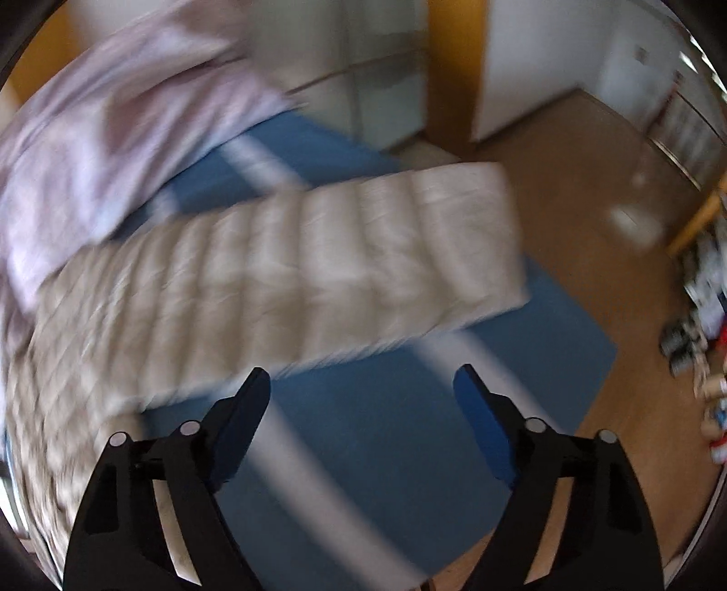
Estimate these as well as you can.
Quick sanity check: pixel [210, 133] more than 30 in out from the camera? (yes/no) Answer: no
From the viewpoint of this shot, is pixel [163, 94] under 4.1 in away? (yes/no) Answer: no
Looking at this photo, what's the depth of pixel [313, 400], in inches? Answer: approximately 6.6 in
How much extra distance from the camera does pixel [597, 289] have compared with pixel [257, 156], in inches? Answer: approximately 19.0 in
Tell me the distance from the viewpoint to pixel [391, 137]. Measure in inches. Answer: approximately 45.2 in
